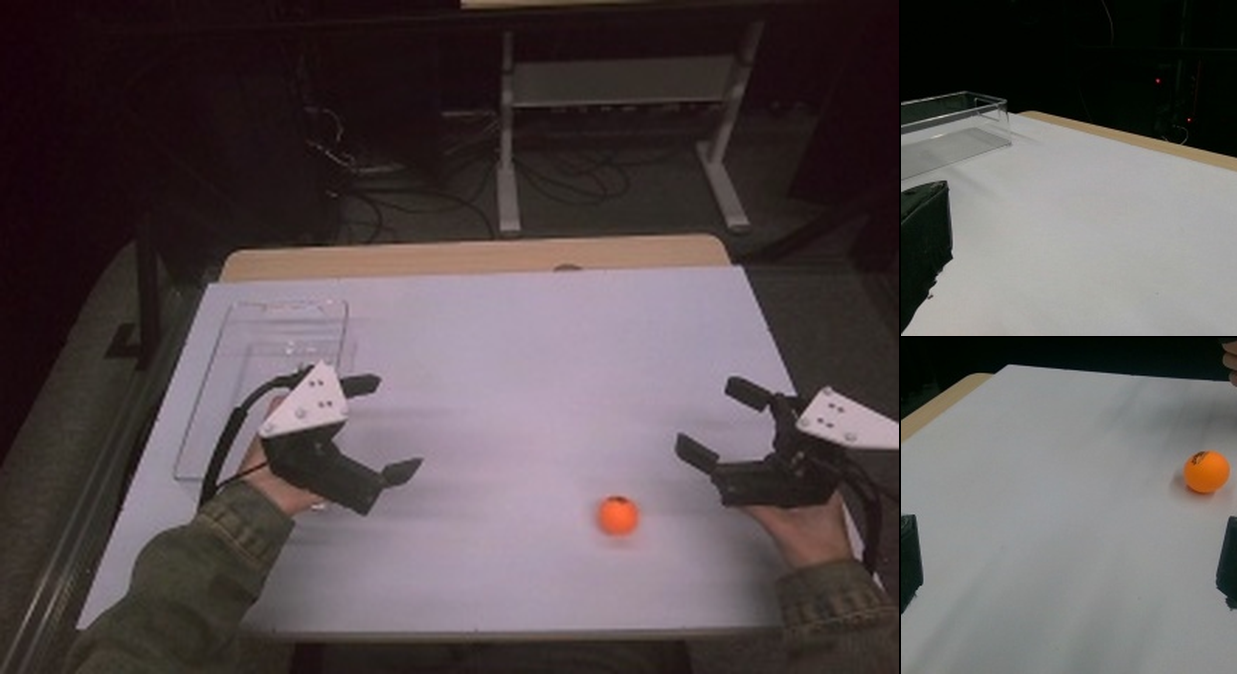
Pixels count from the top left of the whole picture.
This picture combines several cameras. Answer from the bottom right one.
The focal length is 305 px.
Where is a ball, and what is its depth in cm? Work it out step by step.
Position in the image: (1206, 471)
Opposite edges: (1206, 450), (1206, 494)
Size in pixels = 494 - 450 = 44 px
Physical size ≈ 4.1 cm
Depth = focal length · physical size / size in pixels = 305 · 4.1 / 44 = 28.4 cm
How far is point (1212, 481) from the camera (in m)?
0.281
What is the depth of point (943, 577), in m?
0.271
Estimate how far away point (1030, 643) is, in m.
0.221
